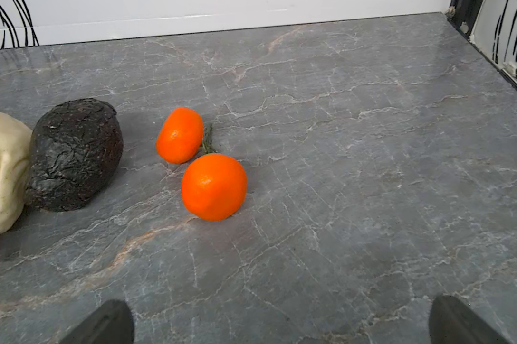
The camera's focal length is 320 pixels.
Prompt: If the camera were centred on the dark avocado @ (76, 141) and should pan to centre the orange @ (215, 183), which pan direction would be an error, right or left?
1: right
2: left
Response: 2

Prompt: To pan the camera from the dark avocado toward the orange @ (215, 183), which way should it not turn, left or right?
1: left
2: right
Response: 1

